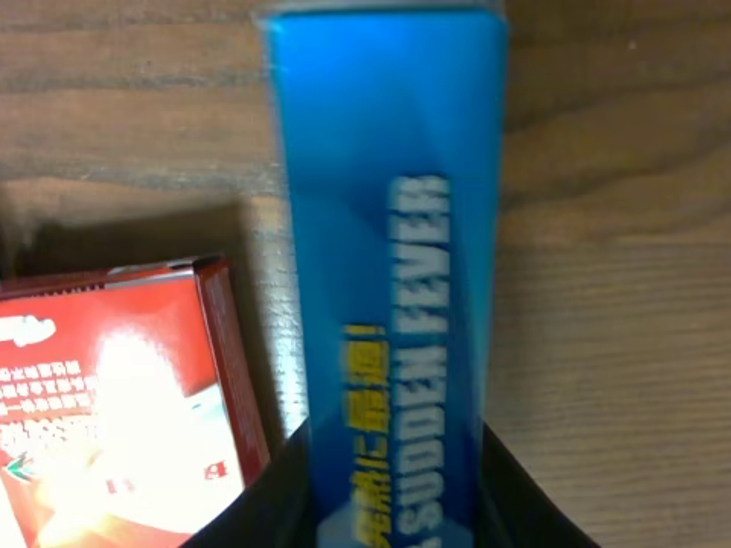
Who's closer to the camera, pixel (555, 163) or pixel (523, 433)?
Pixel (555, 163).
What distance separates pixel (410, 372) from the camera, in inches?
About 2.4 in.
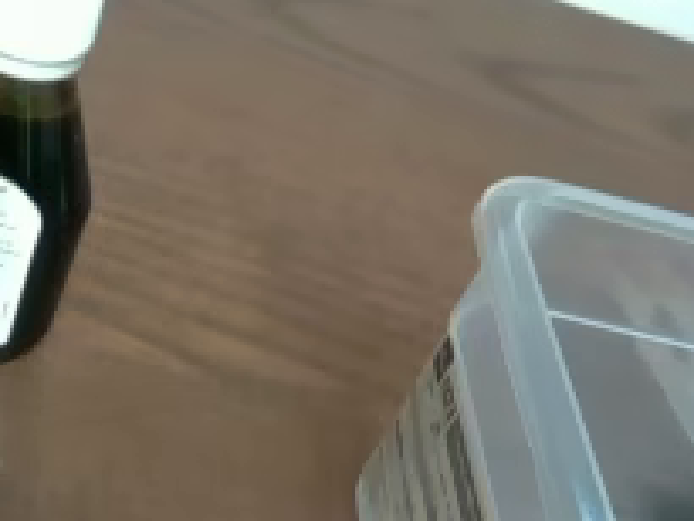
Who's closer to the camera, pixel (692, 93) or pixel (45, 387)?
Pixel (45, 387).
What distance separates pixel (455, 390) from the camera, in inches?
About 10.2 in.
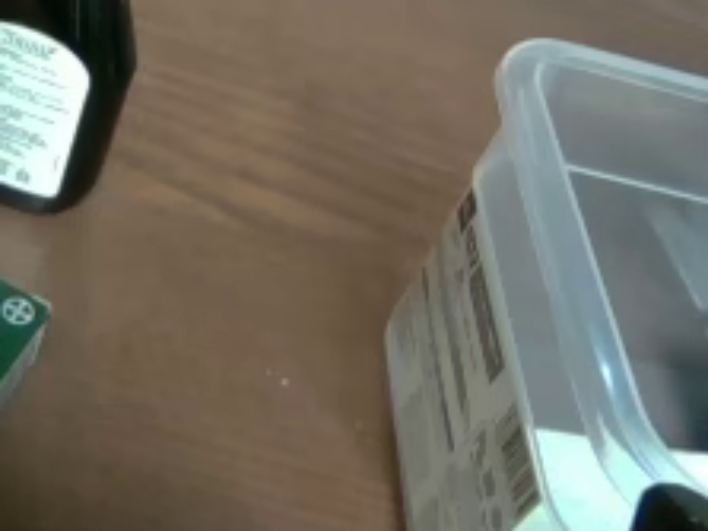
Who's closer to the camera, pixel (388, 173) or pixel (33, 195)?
Pixel (33, 195).
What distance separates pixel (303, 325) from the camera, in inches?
About 12.3 in.
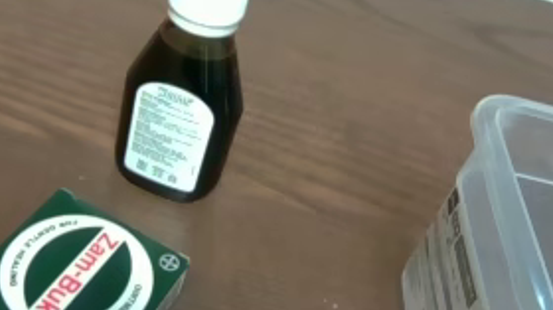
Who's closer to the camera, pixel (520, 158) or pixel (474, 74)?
Pixel (520, 158).
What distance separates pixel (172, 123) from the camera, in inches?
About 10.7 in.
